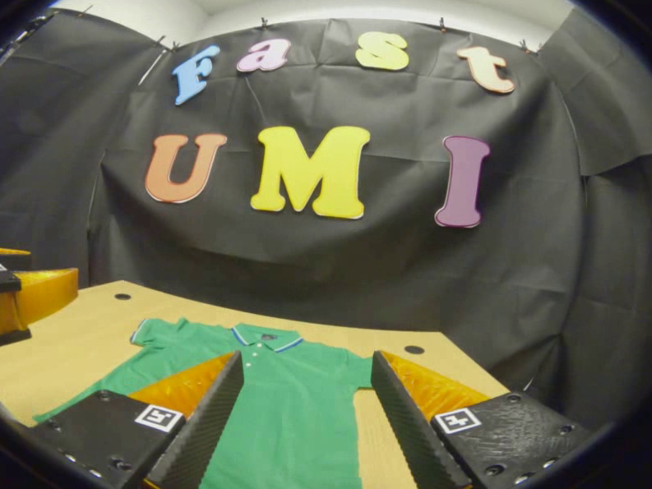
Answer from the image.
Please compare the point at (380, 59) and the point at (195, 383) and say which is nearer to the camera.
=> the point at (195, 383)
Depth reading at the point at (427, 154)?
=> 68.9 cm
I'd like the distance from the camera to the point at (99, 192).
=> 75.2 cm
Distance of the point at (312, 293) from camera < 55 cm?
=> no
If I drew a straight line from the point at (92, 182) to the point at (195, 383), how long would it be?
=> 113.5 cm
Range to the point at (92, 182)?
=> 71.5 cm
Quick one: depth of the point at (321, 299)?
=> 79.1 cm
